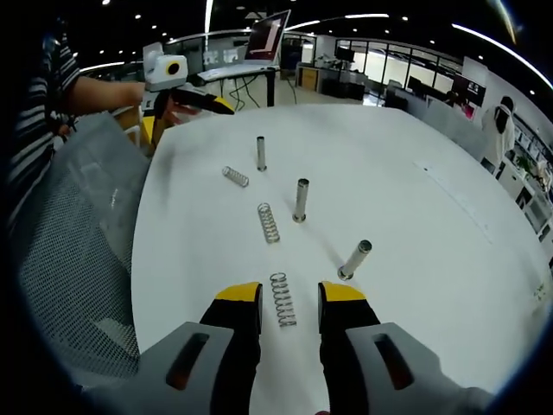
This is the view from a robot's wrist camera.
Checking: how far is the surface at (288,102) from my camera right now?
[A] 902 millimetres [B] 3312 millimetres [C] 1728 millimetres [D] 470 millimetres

[B] 3312 millimetres

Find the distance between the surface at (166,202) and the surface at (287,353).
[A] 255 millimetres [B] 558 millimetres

[A] 255 millimetres

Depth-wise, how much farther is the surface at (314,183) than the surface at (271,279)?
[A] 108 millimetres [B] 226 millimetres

[A] 108 millimetres

